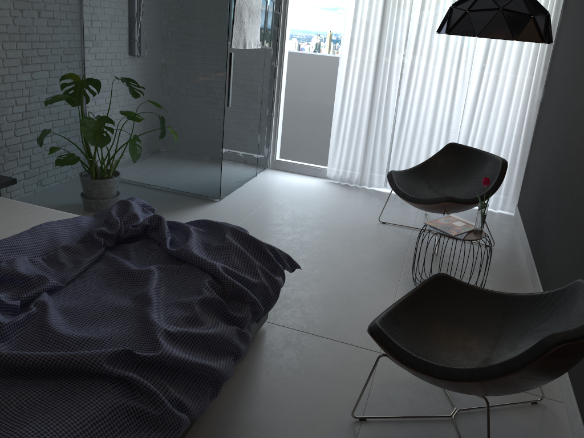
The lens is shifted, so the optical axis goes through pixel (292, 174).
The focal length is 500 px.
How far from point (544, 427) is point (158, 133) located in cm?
351

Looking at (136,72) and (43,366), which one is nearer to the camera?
(43,366)

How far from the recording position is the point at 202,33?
406cm

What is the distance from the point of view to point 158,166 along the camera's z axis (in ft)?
14.8

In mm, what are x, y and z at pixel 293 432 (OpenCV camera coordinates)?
(6, 1034, 2014)

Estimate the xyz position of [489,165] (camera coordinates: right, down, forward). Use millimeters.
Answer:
(1576, -71, 4017)

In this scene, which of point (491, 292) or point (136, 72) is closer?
point (491, 292)

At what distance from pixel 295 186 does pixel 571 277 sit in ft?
9.18

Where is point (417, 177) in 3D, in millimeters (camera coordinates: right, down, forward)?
(1059, 31, 4261)

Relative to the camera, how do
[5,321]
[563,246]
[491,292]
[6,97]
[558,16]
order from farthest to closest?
1. [558,16]
2. [6,97]
3. [563,246]
4. [491,292]
5. [5,321]

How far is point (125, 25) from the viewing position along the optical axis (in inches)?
168

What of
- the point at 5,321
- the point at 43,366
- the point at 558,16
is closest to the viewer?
the point at 43,366

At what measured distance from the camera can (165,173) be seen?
451 centimetres

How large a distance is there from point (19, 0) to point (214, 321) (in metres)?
3.17

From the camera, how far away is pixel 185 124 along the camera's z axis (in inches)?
170

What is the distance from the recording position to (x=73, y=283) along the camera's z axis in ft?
6.55

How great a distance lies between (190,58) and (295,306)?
7.51 ft

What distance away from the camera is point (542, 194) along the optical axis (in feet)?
12.0

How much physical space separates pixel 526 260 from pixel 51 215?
3249 millimetres

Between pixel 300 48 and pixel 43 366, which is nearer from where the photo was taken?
pixel 43 366

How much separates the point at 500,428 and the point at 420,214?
253cm

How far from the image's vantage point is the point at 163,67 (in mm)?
4251

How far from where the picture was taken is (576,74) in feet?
10.8
